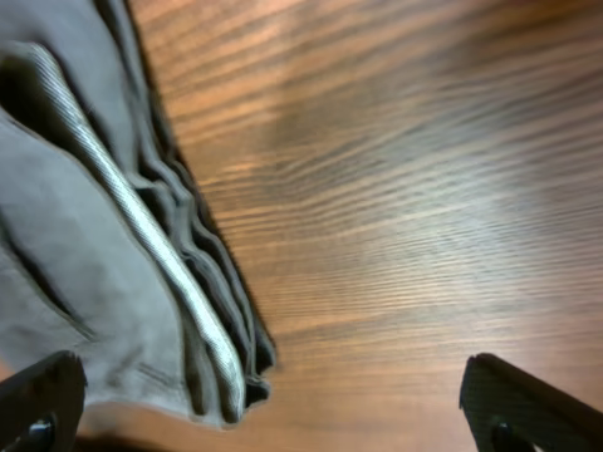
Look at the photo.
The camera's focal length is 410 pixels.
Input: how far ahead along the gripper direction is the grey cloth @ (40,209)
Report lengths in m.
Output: 0.133m.
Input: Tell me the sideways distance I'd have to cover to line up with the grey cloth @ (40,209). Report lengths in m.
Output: Left by 0.128m.
